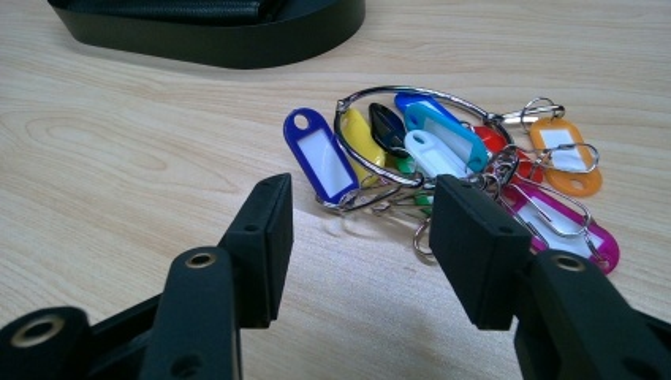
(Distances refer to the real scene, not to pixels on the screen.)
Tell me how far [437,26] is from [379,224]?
183 mm

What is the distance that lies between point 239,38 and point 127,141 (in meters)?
0.095

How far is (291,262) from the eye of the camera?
141 mm

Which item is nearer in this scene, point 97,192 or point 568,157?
point 568,157

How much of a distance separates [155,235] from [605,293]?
161 mm

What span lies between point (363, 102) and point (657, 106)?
0.503ft

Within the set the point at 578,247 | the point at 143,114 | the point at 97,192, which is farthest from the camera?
the point at 143,114

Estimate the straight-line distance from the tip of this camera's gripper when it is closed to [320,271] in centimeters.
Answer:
3.8

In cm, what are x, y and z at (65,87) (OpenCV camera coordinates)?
(-19.9, -7.5, 25.3)

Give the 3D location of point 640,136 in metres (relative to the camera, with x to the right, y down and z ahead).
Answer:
(0.148, -0.026, 0.166)

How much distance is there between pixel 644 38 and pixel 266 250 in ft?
0.914

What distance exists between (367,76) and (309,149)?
9.7cm

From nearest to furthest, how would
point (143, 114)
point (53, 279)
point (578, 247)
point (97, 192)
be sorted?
1. point (578, 247)
2. point (53, 279)
3. point (97, 192)
4. point (143, 114)

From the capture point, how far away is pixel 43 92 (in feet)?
0.825

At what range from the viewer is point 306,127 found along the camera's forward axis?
152mm

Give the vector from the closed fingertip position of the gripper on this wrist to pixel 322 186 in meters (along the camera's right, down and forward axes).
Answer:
(-0.014, -0.008, 0.036)

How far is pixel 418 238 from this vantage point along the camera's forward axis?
14.1cm

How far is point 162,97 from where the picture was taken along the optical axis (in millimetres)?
231

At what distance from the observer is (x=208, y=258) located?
7.0 centimetres

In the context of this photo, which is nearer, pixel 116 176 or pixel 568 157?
pixel 568 157

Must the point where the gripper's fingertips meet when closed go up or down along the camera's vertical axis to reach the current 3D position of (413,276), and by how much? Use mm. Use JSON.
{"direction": "down", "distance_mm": 27}

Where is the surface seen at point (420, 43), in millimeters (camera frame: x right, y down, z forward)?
(60, -103, 241)

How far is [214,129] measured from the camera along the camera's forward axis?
20.2 centimetres

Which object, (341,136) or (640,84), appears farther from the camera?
(640,84)

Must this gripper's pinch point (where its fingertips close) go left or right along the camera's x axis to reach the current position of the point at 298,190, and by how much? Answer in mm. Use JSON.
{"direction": "left", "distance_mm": 26}

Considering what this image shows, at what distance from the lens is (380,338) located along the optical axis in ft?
0.388

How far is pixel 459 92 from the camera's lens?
0.201 meters
